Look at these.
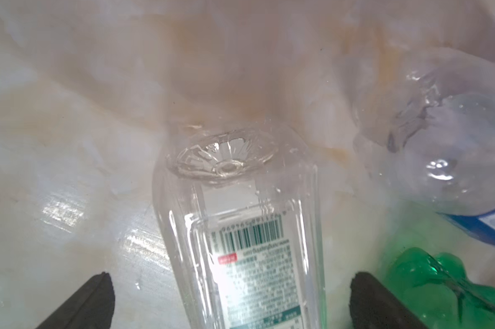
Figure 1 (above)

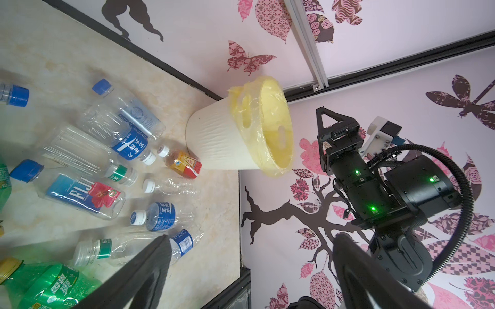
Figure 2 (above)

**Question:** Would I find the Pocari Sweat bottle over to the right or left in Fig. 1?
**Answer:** Right.

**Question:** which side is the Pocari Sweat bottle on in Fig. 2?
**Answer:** Left.

